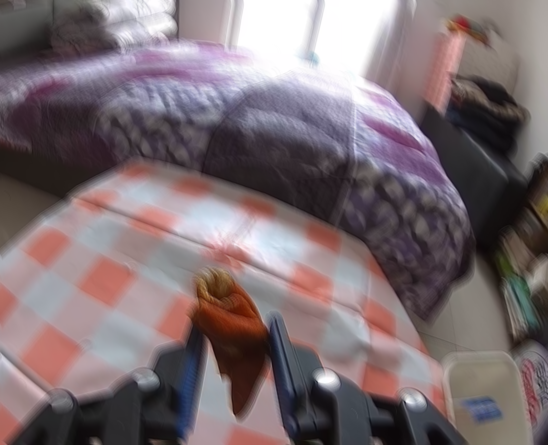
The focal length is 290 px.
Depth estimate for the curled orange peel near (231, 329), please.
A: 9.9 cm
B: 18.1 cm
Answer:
A
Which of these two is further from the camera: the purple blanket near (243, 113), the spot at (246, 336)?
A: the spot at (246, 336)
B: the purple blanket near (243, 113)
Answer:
B
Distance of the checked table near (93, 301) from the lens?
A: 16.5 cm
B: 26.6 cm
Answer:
B
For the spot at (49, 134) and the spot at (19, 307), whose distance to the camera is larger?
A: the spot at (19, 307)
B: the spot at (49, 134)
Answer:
B
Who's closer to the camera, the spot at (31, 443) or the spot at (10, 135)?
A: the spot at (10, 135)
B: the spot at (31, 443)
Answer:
B
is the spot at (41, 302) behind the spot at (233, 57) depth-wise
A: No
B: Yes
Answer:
A
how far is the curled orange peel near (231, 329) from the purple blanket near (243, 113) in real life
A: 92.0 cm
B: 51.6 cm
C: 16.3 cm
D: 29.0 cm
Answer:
B
